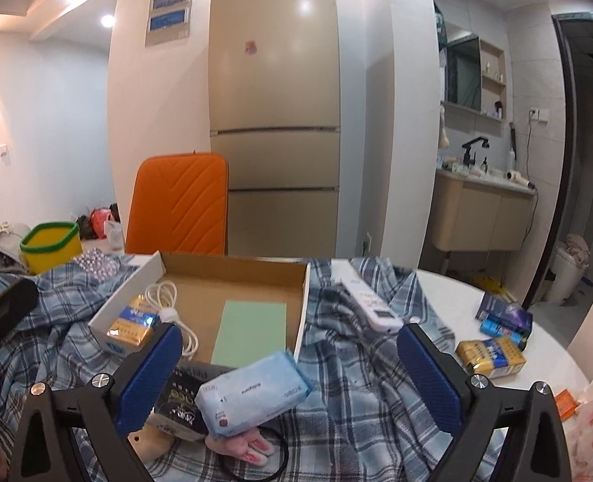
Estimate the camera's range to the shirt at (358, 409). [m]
0.191 m

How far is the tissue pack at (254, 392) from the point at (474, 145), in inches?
74.1 in

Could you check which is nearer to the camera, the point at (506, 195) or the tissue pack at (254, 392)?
The tissue pack at (254, 392)

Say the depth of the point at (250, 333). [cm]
24.8 cm

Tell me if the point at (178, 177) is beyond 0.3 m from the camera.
Yes

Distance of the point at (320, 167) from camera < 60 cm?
No

